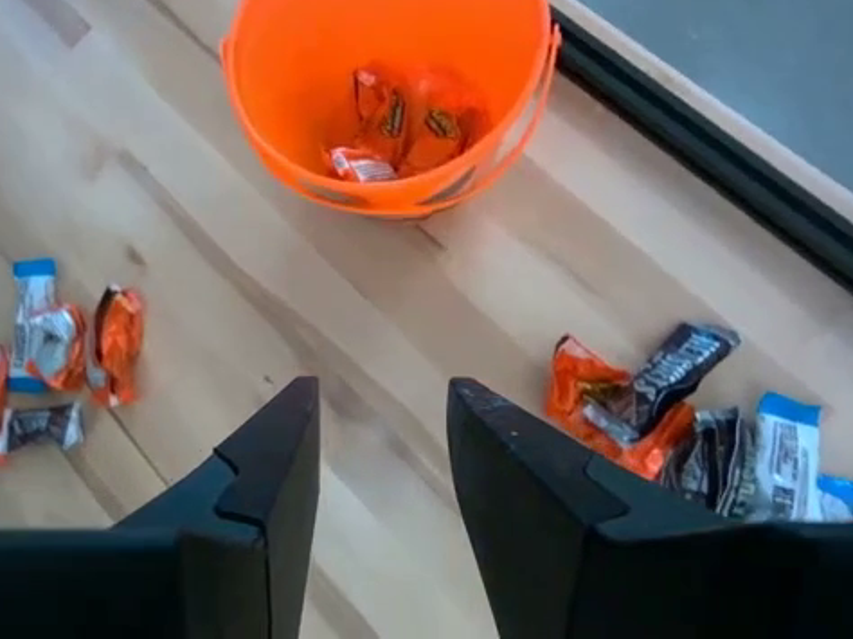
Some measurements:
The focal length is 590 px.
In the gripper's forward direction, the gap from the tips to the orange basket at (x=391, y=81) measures 29.4 cm.
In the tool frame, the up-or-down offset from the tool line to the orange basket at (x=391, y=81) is 6.2 cm up.
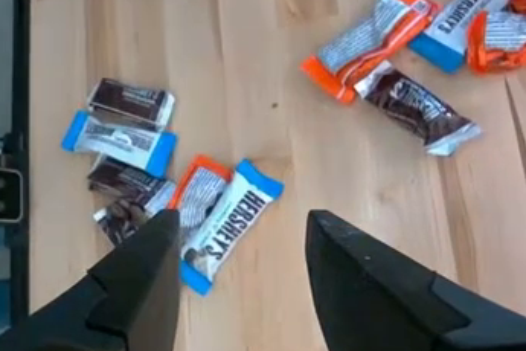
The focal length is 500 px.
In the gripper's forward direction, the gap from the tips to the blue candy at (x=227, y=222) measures 19.5 cm.
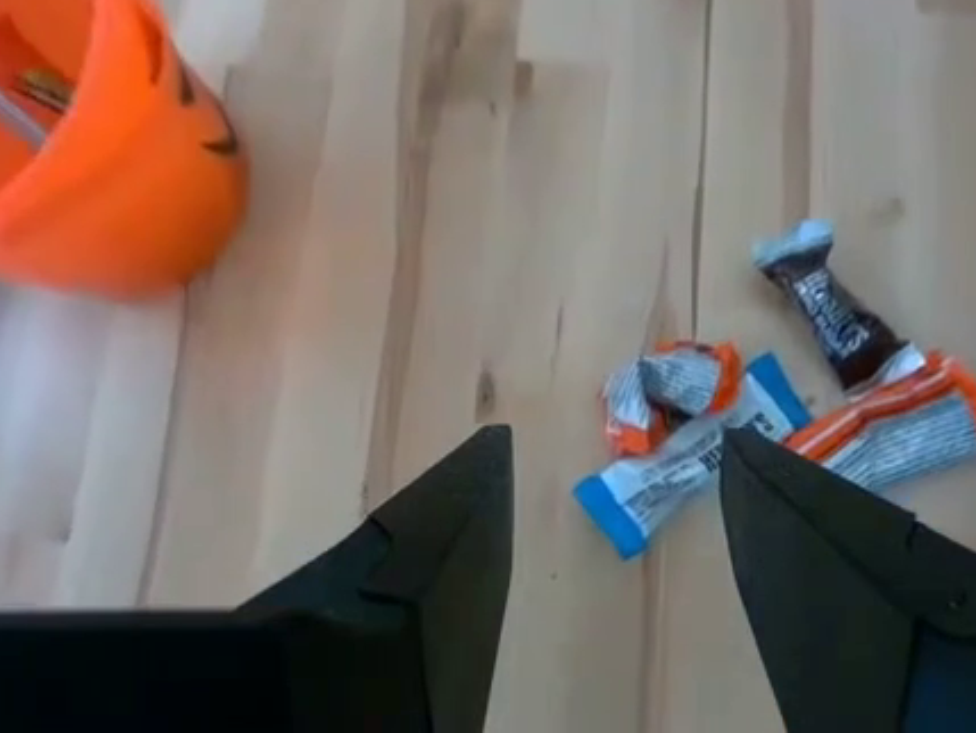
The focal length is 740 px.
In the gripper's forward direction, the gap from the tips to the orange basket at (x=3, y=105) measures 21.6 cm.
